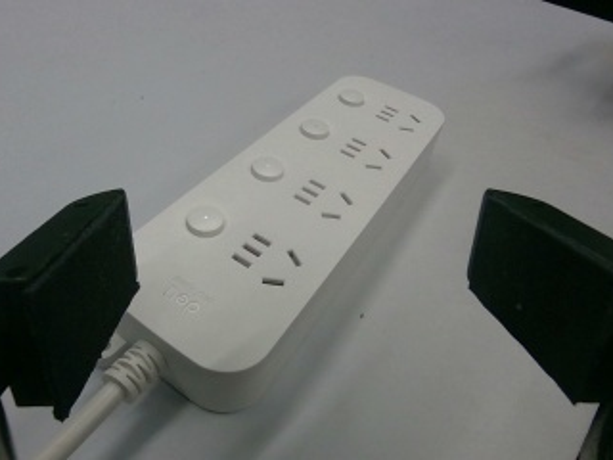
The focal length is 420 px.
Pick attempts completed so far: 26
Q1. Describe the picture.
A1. A white power strip with four round buttons and a white cord lies on a pale surface between two dark gripper fingers.

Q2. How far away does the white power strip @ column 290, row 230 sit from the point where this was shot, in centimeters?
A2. 16 centimeters.

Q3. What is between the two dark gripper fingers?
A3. a white power strip

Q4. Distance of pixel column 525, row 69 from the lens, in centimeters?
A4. 39 centimeters.

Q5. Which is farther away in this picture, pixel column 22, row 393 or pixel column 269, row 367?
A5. Pixel column 269, row 367.

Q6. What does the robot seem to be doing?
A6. reaching for a power strip

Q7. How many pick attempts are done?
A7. 26 attempts

